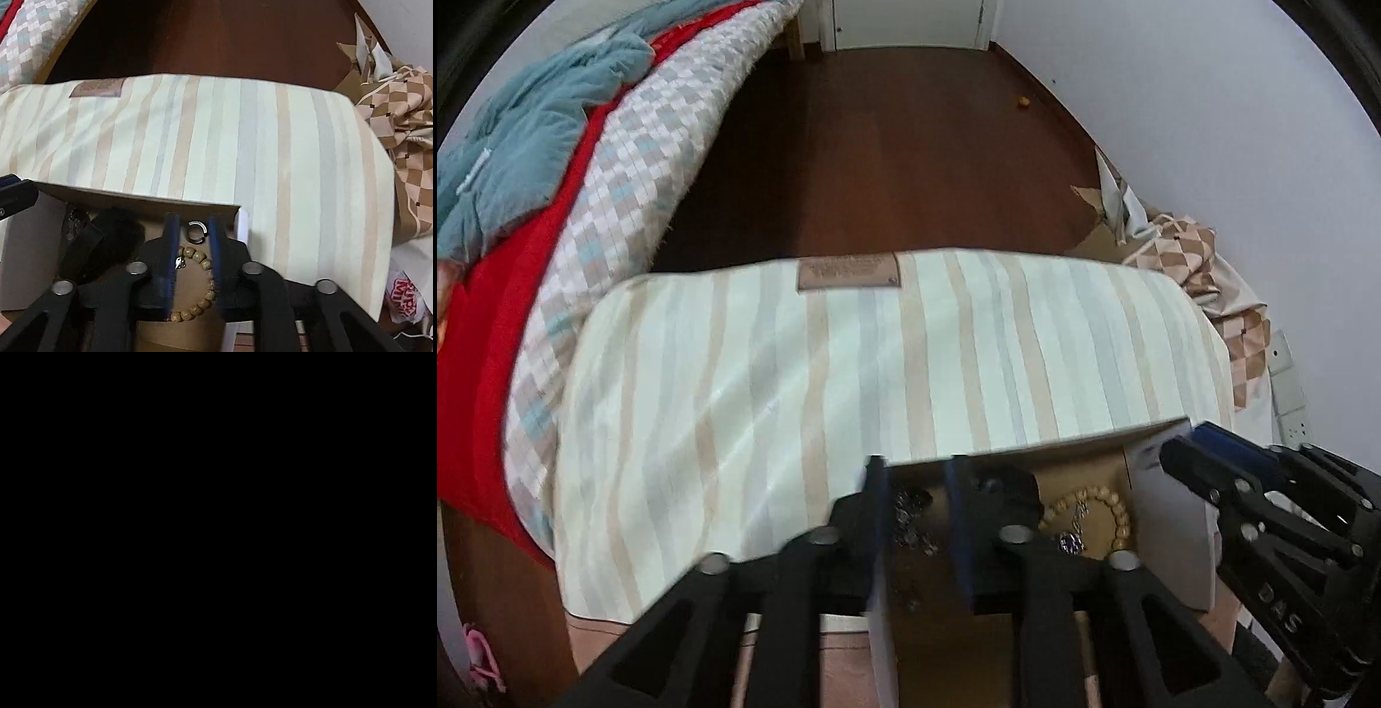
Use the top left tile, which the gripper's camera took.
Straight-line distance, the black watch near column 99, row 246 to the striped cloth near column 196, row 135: 13 centimeters.
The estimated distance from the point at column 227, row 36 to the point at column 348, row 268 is 98 centimeters.
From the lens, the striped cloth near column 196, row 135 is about 23 centimeters away.
